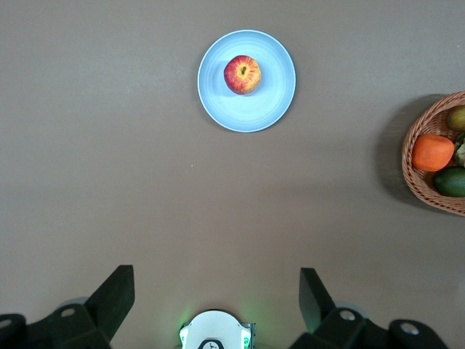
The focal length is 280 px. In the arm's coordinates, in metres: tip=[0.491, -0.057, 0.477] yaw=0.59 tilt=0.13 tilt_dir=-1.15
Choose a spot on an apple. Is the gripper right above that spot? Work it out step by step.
Apple: at (243, 74)
Spot straight below the gripper: (234, 159)
Offset right in the image ≈ 0.021 m
Offset up in the image ≈ 0.173 m
Image right, in the arm's axes = (cos(yaw), sin(yaw)) = (cos(0.59), sin(0.59)) = (0.831, 0.556)
Image up, in the arm's axes = (-sin(yaw), cos(yaw)) = (-0.556, 0.831)
Move = offset right × image right + offset up × image up = 0.021 × (0.831, 0.556) + 0.173 × (-0.556, 0.831) = (-0.079, 0.155) m
Target = tip + move = (0.491, -0.057) + (-0.079, 0.155) = (0.412, 0.098) m
Distance to move = √((-0.079)² + 0.155²) = 0.174 m
Lined up (within 0.02 m)? 0.174 ≥ 0.02, so no
